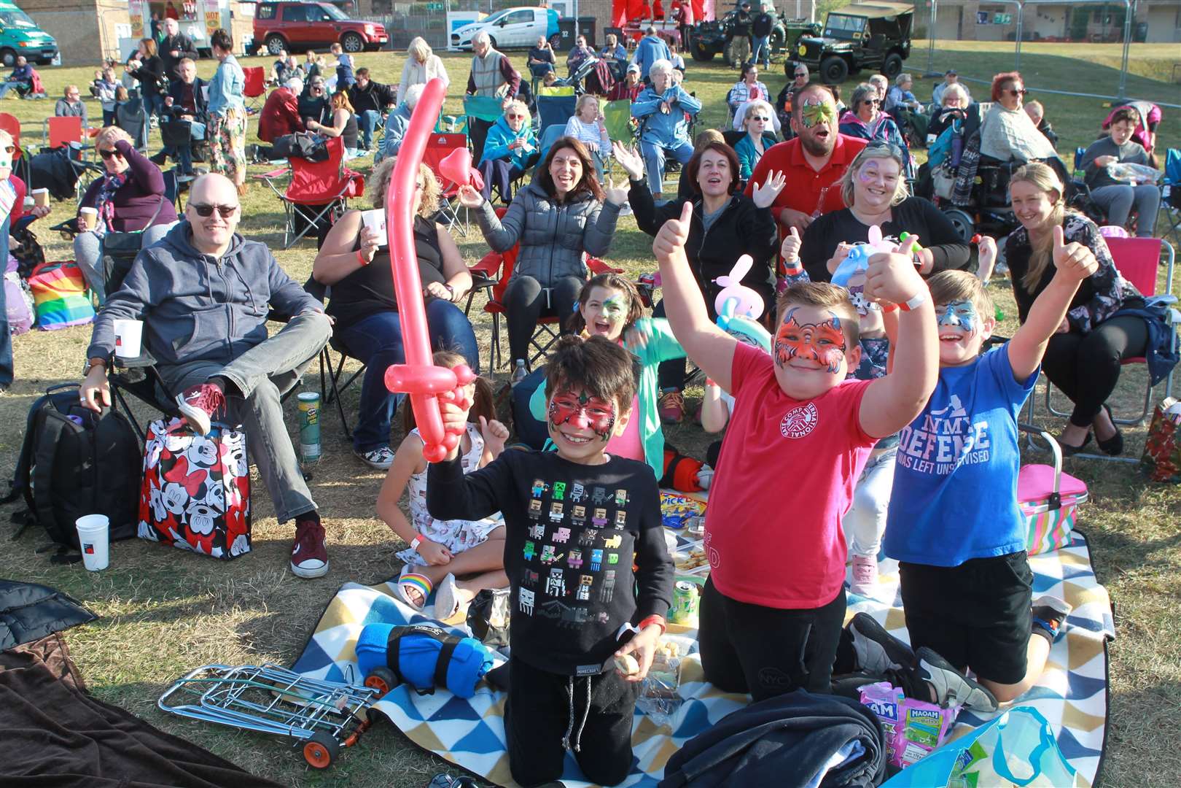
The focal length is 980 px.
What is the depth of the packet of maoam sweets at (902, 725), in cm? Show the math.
Endpoints: (859, 688), (953, 723)
Actual span ~ 27.6 cm
Span in pixels = sqrt((953 - 859)**2 + (723 - 688)**2) = 100 px
Depth = focal length * actual span / span in pixels = 980 * 27.6 / 100 = 270.5 cm
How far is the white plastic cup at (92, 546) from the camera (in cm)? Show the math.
Endpoints: (92, 513), (92, 571)
Actual span ~ 22.4 cm
Span in pixels = 571 - 513 = 58 px
Depth = focal length * actual span / span in pixels = 980 * 22.4 / 58 = 378.5 cm
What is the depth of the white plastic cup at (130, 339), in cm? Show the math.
Endpoints: (128, 319), (128, 359)
Actual span ~ 16.3 cm
Span in pixels = 359 - 319 = 40 px
Depth = focal length * actual span / span in pixels = 980 * 16.3 / 40 = 399.4 cm
